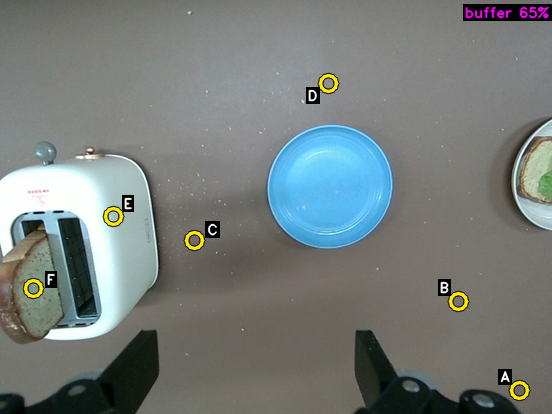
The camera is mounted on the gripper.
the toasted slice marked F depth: 14.2 inches
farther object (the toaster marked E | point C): point C
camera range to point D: 20.4 inches
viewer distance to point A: 26.1 inches
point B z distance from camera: 24.1 inches
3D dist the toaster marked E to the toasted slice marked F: 4.4 inches
